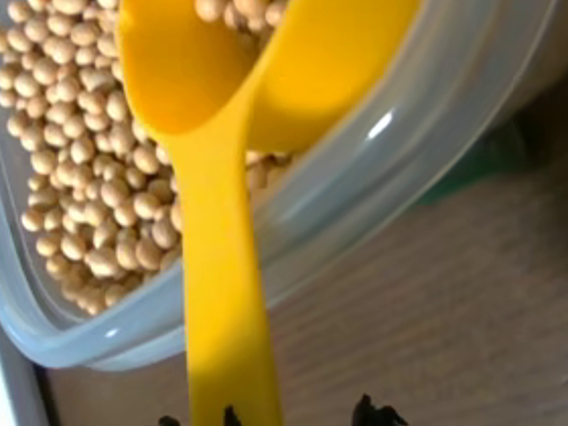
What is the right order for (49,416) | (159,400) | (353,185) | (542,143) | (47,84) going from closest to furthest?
(353,185)
(542,143)
(47,84)
(159,400)
(49,416)

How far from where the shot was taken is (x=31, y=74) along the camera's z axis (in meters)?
0.173

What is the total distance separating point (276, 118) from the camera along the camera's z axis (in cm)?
9.4

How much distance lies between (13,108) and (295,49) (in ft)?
0.382

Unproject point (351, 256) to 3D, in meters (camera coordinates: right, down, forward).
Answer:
(0.018, 0.012, 0.176)

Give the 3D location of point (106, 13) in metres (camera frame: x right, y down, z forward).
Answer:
(-0.044, -0.049, 0.163)

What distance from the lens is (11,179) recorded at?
0.565 feet

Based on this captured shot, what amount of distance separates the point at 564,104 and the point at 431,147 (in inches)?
2.74

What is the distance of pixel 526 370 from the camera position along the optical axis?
144mm

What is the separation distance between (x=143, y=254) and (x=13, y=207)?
5.1 centimetres

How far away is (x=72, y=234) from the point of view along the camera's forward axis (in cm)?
16.3

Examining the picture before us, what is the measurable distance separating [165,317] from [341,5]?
60 millimetres

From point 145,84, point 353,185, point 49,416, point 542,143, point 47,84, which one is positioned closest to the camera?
point 353,185

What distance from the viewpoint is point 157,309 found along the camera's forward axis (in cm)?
11.5

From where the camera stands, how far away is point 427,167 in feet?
0.263

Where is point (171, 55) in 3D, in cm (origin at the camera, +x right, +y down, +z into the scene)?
(-2.1, -2.9, 12.4)

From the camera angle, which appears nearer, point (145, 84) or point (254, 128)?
point (254, 128)

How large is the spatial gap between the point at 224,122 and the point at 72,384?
243 mm

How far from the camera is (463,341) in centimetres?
15.4

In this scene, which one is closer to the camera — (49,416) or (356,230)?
(356,230)

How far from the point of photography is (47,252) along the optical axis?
164mm

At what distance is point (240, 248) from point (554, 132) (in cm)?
8.1

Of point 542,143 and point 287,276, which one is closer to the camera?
point 287,276
